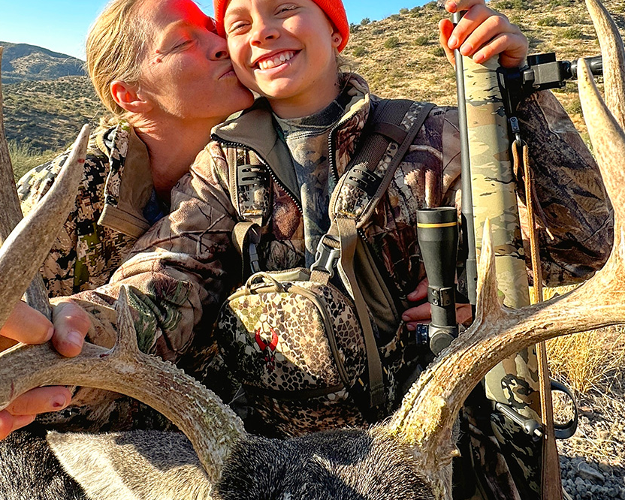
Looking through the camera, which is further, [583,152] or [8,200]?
[583,152]

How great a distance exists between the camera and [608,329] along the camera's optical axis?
225 inches

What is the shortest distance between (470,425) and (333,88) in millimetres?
2112

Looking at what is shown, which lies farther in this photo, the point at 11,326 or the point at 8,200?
the point at 8,200

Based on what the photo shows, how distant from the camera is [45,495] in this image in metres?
2.92

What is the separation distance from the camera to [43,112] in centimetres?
3953

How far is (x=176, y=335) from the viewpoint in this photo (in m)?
3.09

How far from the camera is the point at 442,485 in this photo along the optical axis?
7.10 ft

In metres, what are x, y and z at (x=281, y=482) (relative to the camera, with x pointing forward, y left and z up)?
(2.10, 0.12, -0.86)

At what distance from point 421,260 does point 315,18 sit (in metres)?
1.57

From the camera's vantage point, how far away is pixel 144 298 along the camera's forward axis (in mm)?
2909

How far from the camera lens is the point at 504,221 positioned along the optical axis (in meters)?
2.61

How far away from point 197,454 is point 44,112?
4337 centimetres

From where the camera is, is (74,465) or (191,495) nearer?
(191,495)

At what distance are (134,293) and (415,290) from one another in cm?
155

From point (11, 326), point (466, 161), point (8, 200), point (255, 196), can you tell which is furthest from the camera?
point (255, 196)

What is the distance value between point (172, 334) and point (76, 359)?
0.95 metres

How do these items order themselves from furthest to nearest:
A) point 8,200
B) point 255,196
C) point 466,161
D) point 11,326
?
point 255,196 > point 466,161 > point 8,200 > point 11,326

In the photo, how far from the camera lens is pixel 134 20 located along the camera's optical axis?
12.3 feet

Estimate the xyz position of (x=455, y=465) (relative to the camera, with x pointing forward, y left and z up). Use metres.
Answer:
(2.50, -0.63, -0.96)

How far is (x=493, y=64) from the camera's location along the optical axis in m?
2.60

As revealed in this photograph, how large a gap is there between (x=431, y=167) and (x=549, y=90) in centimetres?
71

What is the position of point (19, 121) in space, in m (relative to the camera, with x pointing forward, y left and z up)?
(35.80, 18.89, 8.31)
